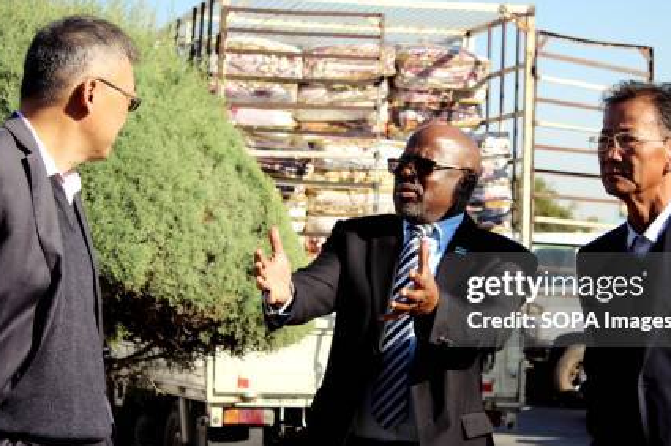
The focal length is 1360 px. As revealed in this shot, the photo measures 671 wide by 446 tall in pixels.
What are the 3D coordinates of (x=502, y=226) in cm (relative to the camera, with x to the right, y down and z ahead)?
(156, 3, 1263)

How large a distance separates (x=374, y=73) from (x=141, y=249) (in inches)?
218

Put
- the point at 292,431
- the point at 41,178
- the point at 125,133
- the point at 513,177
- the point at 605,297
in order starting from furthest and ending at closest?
the point at 513,177 → the point at 292,431 → the point at 125,133 → the point at 605,297 → the point at 41,178

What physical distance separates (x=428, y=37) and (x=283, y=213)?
20.5 feet

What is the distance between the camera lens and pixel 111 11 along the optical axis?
7.74m

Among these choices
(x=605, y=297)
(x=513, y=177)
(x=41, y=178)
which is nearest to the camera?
(x=41, y=178)

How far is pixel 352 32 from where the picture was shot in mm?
12743

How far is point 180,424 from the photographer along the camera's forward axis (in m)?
11.3

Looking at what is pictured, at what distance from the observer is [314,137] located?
12132mm

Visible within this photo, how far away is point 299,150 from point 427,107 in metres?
1.34

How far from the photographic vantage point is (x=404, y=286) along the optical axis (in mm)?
4967

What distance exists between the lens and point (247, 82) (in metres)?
12.1

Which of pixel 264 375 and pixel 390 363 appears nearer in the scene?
pixel 390 363

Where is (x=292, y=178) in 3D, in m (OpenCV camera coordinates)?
(-0.37, -0.39, 11.89)

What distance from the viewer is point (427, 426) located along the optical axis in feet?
15.5

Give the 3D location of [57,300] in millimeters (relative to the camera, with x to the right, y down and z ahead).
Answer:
(-691, 192, 3402)

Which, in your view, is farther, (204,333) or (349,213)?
(349,213)

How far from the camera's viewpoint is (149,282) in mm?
7299

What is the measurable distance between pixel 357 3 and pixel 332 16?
0.88 ft

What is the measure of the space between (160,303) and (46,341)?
404cm

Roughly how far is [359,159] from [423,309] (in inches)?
292

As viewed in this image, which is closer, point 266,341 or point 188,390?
point 266,341

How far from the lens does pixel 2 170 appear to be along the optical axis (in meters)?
3.30
